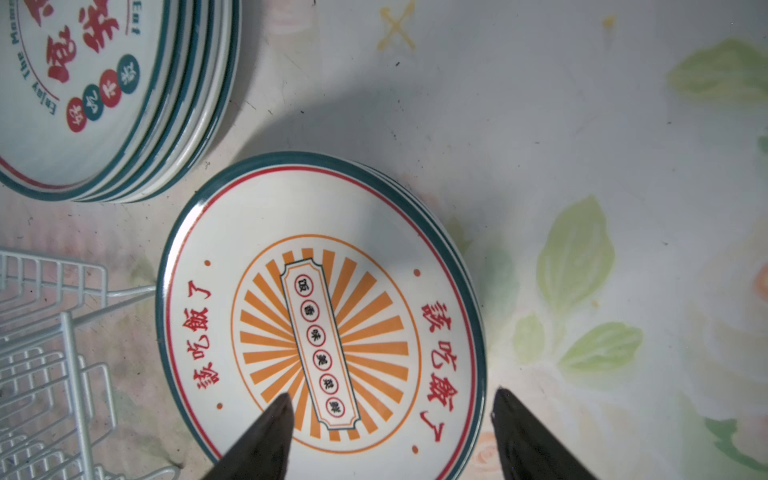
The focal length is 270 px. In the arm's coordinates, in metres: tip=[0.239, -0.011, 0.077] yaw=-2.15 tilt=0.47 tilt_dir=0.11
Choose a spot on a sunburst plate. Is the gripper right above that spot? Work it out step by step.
Sunburst plate: pixel (320, 308)
Where the gripper would land: (410, 356)
Offset right in the image ≈ -0.048 m
Offset up in the image ≈ 0.017 m
Image right, in the arm's axes = (cos(yaw), sin(yaw)) = (cos(-2.15), sin(-2.15)) = (-0.547, -0.837)
Image up, in the arm's axes = (-sin(yaw), cos(yaw)) = (0.837, -0.547)
Move = offset right · image right + offset up · image up = -0.048 · (-0.547, -0.837) + 0.017 · (0.837, -0.547) = (0.040, 0.031) m
Target = tip + move = (0.239, -0.011) + (0.040, 0.031) = (0.279, 0.020) m
Length of the move = √(0.040² + 0.031²) = 0.051 m
Lined up (within 0.02 m)? 0.051 ≥ 0.02, so no
